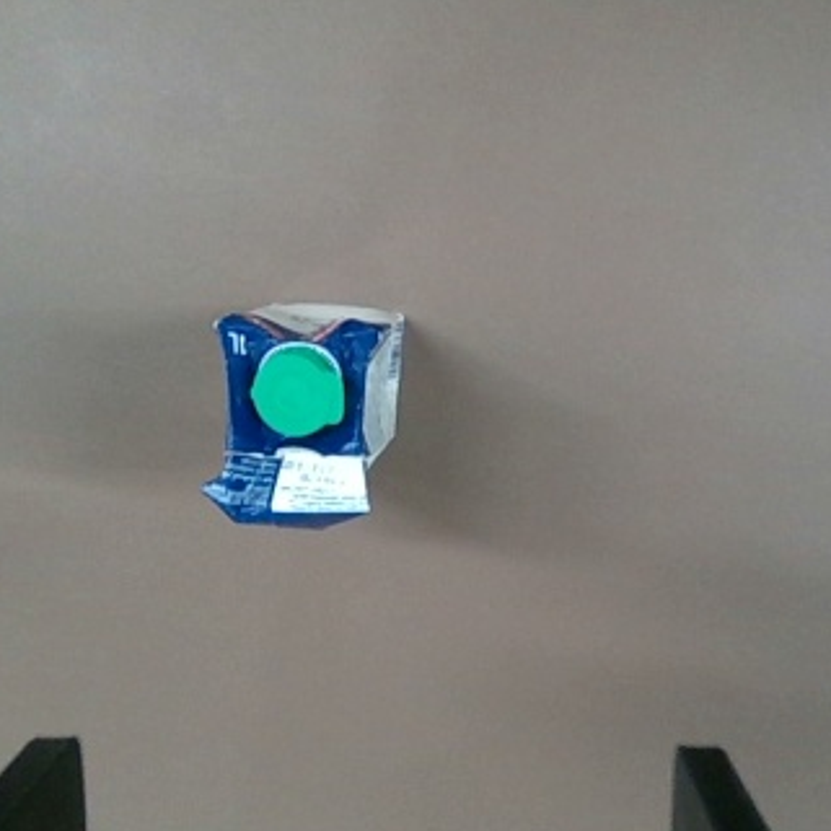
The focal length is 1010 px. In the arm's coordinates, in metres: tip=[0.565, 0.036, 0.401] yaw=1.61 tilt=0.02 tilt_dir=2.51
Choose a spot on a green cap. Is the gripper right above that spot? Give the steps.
Green cap: at (296, 387)
Going straight down, the gripper lands at: (419, 440)
Error right in the image ~ -0.040 m
Error up in the image ~ 0.048 m
Image right, in the arm's axes = (cos(yaw), sin(yaw)) = (cos(1.61), sin(1.61)) = (-0.039, 0.999)
Image up, in the arm's axes = (-sin(yaw), cos(yaw)) = (-0.999, -0.039)
Move = error right * image right + error up * image up = -0.040 * (-0.039, 0.999) + 0.048 * (-0.999, -0.039) = (-0.046, -0.042) m
Goal = tip + move = (0.565, 0.036) + (-0.046, -0.042) = (0.519, -0.006) m
Length of the move = sqrt((-0.046)**2 + (-0.042)**2) = 0.062 m
Lined up (within 0.02 m)? 0.062 >= 0.02, so no
